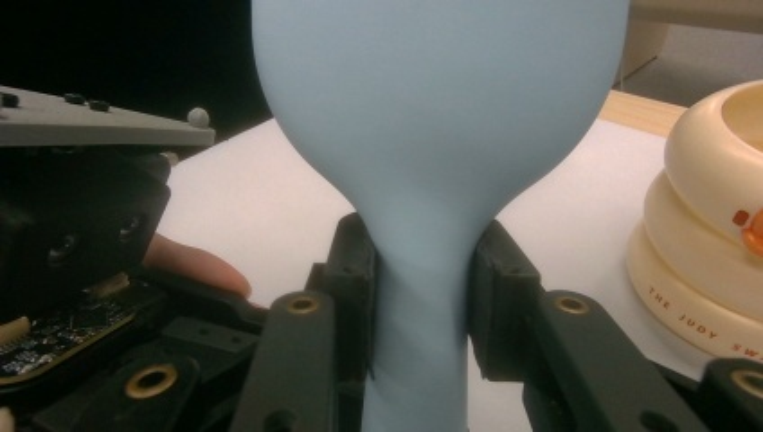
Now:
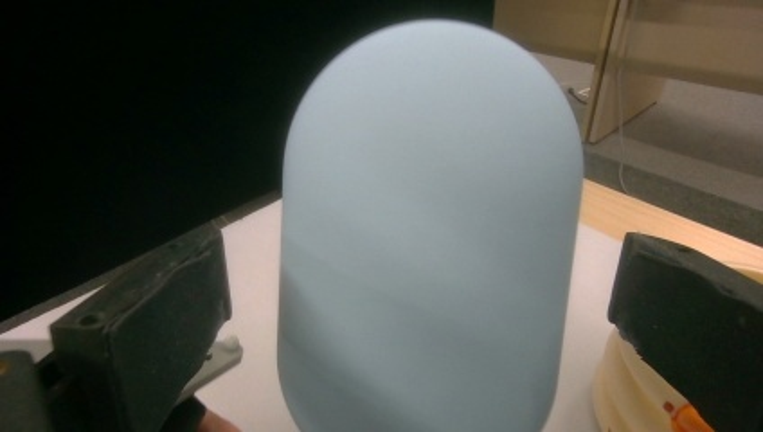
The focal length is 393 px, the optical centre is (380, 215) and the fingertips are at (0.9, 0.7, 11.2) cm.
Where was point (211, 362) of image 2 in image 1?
[174, 124]
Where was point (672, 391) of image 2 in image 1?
[747, 193]
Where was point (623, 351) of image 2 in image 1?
[671, 176]
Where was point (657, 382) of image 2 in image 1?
[725, 191]
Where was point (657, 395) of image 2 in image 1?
[724, 209]
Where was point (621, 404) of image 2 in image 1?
[668, 248]
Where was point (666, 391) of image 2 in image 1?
[738, 197]
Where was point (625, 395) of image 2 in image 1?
[674, 234]
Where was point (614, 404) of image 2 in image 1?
[658, 253]
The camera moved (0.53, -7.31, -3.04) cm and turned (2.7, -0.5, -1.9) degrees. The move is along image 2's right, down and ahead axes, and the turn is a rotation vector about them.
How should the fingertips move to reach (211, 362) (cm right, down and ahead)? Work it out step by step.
In image 1: (174, 124)
Lens distortion: small
Without the rotation = (174, 124) rotated by (-2.7, 0.5, 1.9) degrees = (183, 137)
Disparity in y = 137 − 362 = -225 px
Pixels from centre = 137 − 215 = -78 px
Depth = (focal length × move down − pixels from centre × move ahead) / disparity = (393 × (-7.31) − (-78) × (-3.04)) / (-225) = (-2872.83 − 237.12) / (-225) = -3109.95 / (-225) = 13.8 cm
Right of the camera = (x − centre x) × depth / focal length = (211 − 380) × 13.8 / 393 = -5.9 cm
Down from the camera = (y − centre y) × depth / focal length = (362 − 215) × 13.8 / 393 = 5.2 cm
From the fingertips = (right, down, depth) − fingertips = (-5.9, 5.2, 13.8) − (0.9, 0.7, 11.2) = (-6.8, 4.5, 2.6) cm
Between the fingers? no
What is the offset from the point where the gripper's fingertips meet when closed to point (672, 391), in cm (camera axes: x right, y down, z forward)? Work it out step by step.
In image 1: (747, 193)
Lens distortion: small
Without the rotation = (747, 193) rotated by (-2.7, 0.5, 1.9) degrees = (753, 224)
Disparity in y = 224 − 391 = -167 px
Pixels from centre = 224 − 215 = 9 px
Depth = (focal length × move down − pixels from centre × move ahead) / disparity = (393 × (-7.31) − 9 × (-3.04)) / (-167) = (-2872.83 − (-27.36)) / (-167) = -2845.47 / (-167) = 17.0 cm
Right of the camera ≈ 12.8 cm
Down from the camera ≈ 7.7 cm
From the fingertips = (right, down, depth) − fingertips = (12.8, 7.7, 17.0) − (0.9, 0.7, 11.2) = (11.9, 7.0, 5.8) cm
Between the fingers? no
